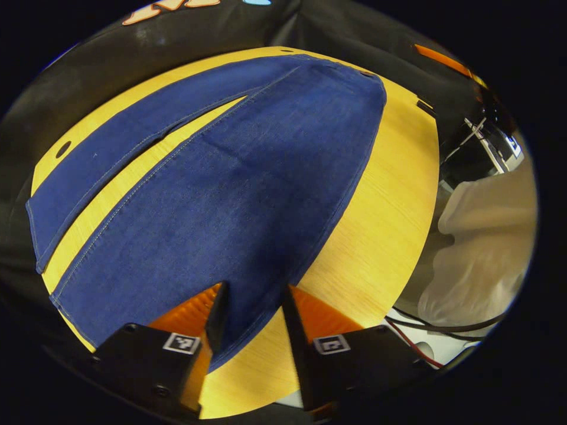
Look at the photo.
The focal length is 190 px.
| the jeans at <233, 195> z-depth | 16.3 centimetres |
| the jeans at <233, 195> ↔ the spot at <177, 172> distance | 6.6 centimetres |
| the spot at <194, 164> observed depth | 16.8 centimetres |
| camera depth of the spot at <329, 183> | 18.3 centimetres |
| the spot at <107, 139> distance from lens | 17.6 centimetres |
